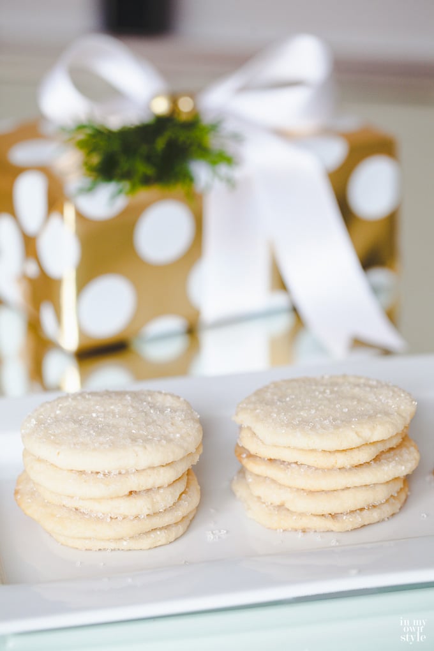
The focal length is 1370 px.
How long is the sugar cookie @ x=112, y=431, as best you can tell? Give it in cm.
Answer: 6.5 centimetres
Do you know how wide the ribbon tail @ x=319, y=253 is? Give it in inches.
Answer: 1.6 inches
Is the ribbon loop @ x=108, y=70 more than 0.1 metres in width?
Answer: no
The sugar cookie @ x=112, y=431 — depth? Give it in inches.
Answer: 19.5 inches
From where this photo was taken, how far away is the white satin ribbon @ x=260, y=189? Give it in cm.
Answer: 71.1 centimetres
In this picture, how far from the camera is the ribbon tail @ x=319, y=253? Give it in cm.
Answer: 71.1 centimetres
